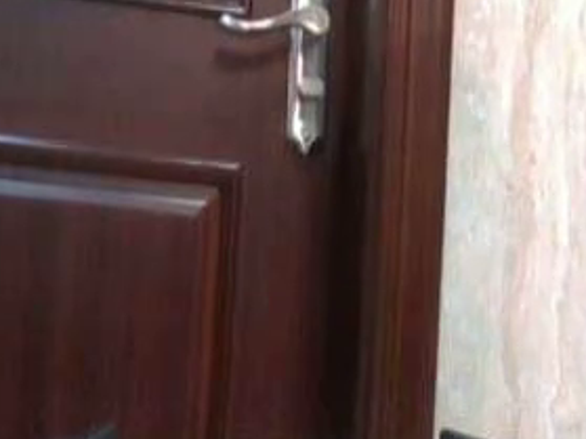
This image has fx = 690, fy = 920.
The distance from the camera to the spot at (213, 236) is 75 cm.
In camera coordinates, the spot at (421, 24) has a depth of 68 cm.
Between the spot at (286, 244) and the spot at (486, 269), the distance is 21 cm.
